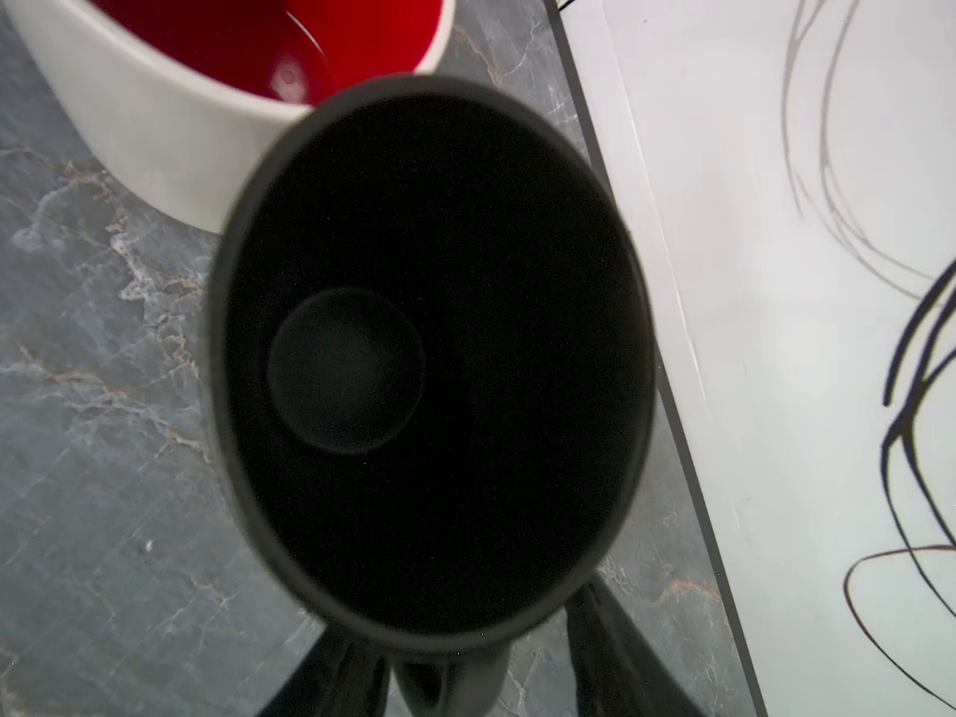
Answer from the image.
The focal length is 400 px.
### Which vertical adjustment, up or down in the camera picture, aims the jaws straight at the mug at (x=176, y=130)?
Up

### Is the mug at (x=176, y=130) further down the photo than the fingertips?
No

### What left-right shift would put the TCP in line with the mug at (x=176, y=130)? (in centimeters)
5.5 centimetres left

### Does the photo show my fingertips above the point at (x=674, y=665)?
Yes

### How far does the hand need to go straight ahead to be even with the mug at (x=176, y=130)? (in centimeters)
About 2.3 centimetres

